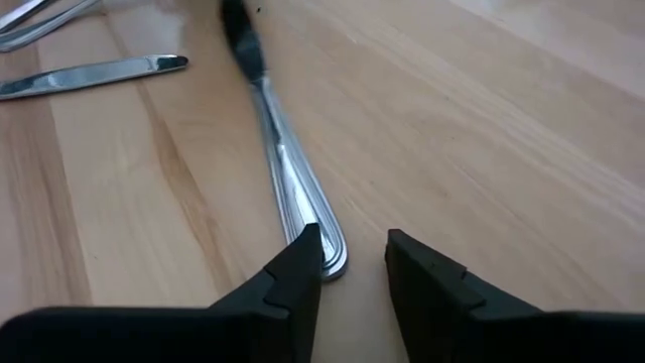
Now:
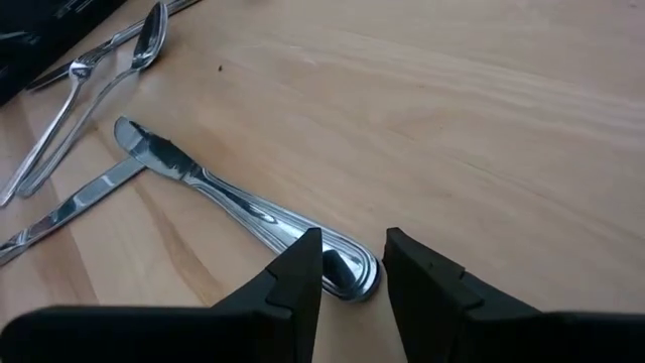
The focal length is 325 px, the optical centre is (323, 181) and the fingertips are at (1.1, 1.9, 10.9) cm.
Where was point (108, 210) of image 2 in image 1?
[100, 99]
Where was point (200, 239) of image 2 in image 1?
[199, 157]
